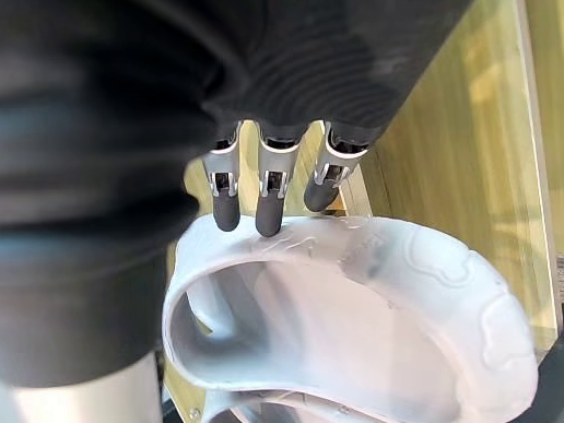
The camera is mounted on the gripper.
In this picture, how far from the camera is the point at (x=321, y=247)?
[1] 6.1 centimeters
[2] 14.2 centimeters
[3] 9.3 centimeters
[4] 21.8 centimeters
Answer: [2] 14.2 centimeters
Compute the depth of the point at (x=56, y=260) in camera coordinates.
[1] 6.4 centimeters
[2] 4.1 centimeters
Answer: [2] 4.1 centimeters
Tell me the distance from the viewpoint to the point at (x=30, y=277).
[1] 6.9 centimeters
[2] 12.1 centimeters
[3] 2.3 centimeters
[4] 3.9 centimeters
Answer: [4] 3.9 centimeters
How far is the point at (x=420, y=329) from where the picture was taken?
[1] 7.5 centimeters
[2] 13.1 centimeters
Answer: [2] 13.1 centimeters
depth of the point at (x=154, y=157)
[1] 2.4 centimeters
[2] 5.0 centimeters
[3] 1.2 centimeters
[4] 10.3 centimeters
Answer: [2] 5.0 centimeters
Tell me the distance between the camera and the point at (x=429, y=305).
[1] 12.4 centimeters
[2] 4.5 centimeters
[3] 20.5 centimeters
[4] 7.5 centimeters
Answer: [1] 12.4 centimeters
